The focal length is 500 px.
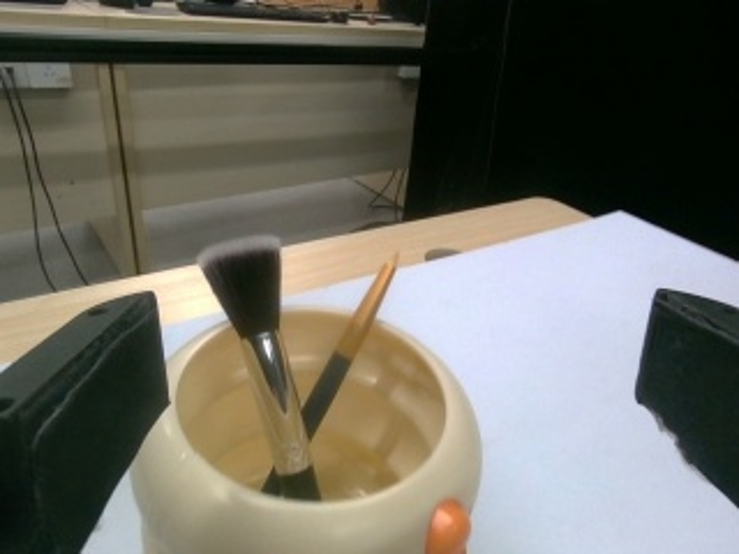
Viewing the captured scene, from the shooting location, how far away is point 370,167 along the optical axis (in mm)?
1790

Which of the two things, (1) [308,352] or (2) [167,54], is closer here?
(1) [308,352]

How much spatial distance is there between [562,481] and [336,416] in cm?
12.9

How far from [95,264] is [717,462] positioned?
158.5 cm

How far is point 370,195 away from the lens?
6.901 feet

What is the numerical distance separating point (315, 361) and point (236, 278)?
0.052m

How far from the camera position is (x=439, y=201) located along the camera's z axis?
1488 mm

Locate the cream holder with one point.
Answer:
(308, 460)

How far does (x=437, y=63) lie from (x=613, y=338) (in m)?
1.055

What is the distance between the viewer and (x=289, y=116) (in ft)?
4.937

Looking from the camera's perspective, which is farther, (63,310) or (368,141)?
(368,141)

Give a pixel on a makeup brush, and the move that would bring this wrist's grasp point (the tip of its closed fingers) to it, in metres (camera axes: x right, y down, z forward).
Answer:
(257, 347), offset (-0.039, 0.014, 0.039)

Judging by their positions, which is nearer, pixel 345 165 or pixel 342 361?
pixel 342 361

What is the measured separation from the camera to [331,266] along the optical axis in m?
0.438

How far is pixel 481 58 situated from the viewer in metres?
1.295

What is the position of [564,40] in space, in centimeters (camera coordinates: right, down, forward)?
(43.9, -53.4, 114.3)

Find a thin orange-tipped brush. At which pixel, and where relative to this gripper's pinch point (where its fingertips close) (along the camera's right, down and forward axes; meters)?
(356,340), offset (-0.009, 0.014, 0.057)

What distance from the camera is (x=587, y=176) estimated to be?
114.0 cm

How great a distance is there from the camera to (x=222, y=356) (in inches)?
6.52

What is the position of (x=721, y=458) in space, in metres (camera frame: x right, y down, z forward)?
(0.052, 0.027, 0.076)
